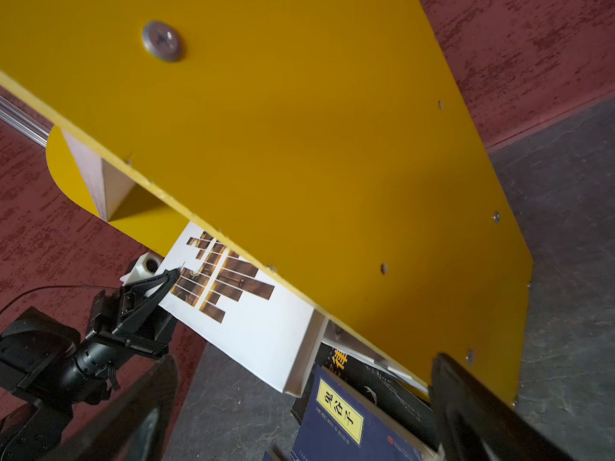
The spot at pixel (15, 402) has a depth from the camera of 52.5 cm.
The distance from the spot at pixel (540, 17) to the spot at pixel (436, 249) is 40.7 cm.
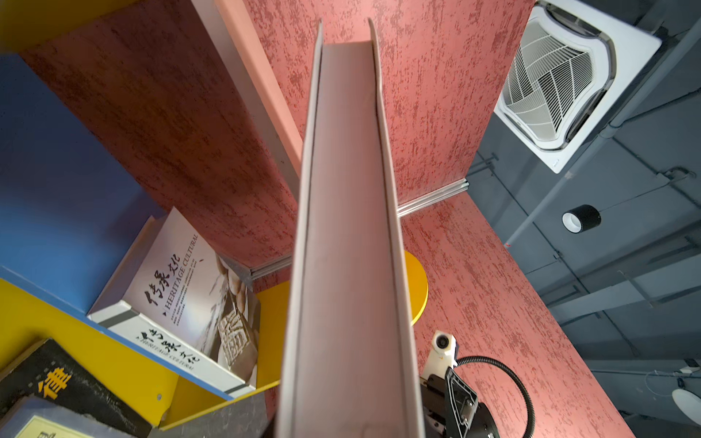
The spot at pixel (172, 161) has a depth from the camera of 52.2 cm.
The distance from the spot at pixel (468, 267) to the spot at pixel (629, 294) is 223.1 cm.
